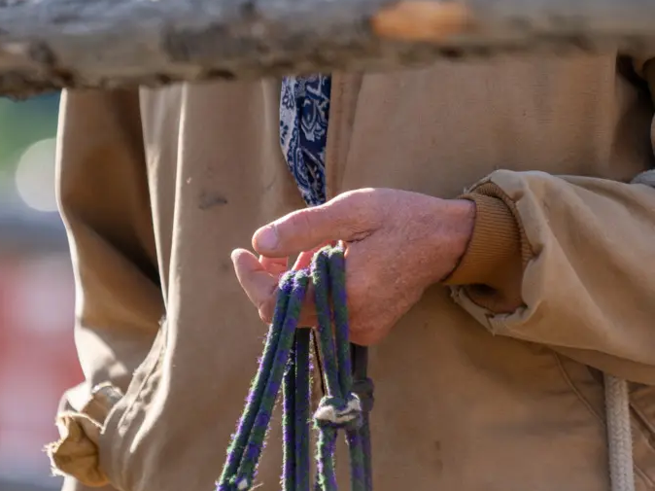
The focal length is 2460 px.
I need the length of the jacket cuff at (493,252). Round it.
roughly 0.1 m
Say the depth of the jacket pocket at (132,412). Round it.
roughly 2.1 m
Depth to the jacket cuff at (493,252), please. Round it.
roughly 1.8 m
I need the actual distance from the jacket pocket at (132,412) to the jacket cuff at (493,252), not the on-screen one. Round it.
roughly 0.4 m
